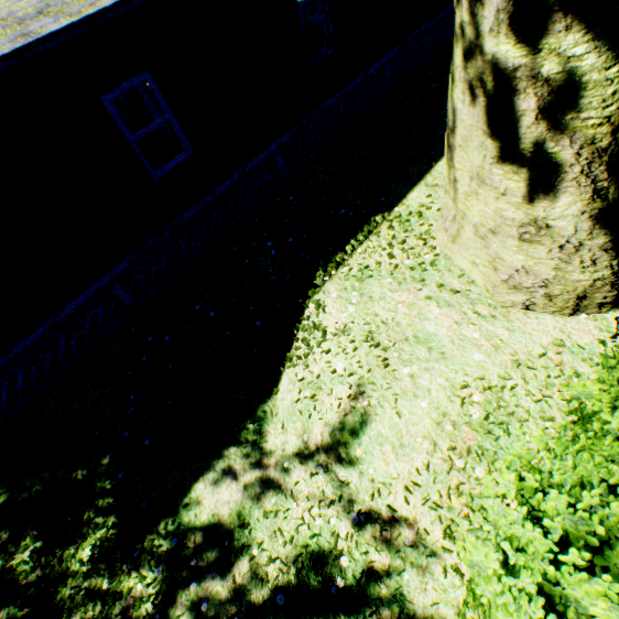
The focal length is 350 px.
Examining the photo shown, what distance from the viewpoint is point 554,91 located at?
10.1 ft

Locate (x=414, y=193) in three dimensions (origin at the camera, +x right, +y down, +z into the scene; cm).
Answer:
(193, -215, 645)

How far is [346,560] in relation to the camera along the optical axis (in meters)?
3.57

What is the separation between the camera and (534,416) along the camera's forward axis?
11.4 ft

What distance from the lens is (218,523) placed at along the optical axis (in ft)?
13.9

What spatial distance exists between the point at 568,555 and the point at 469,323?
2884 mm

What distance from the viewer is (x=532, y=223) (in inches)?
148

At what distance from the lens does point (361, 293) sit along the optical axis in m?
5.26

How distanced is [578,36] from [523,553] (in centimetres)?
373

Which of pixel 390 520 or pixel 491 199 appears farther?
pixel 491 199

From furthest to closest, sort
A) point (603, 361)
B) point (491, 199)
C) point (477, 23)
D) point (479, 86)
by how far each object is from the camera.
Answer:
1. point (491, 199)
2. point (479, 86)
3. point (477, 23)
4. point (603, 361)

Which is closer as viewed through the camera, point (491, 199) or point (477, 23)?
point (477, 23)

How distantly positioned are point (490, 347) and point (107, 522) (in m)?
5.30

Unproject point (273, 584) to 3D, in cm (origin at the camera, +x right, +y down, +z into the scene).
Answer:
(-37, 281, 369)

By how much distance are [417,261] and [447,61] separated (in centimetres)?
994

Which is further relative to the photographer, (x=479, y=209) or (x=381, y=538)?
(x=479, y=209)

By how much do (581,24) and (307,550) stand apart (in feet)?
17.5

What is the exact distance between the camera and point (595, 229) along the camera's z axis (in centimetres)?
348

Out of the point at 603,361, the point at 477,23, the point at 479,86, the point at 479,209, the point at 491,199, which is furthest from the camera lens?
the point at 479,209

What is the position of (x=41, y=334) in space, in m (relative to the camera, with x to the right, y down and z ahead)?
(-4.94, 0.45, 6.42)

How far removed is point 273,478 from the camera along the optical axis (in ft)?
14.4

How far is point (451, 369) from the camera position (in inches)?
160

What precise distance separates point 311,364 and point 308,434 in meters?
0.89
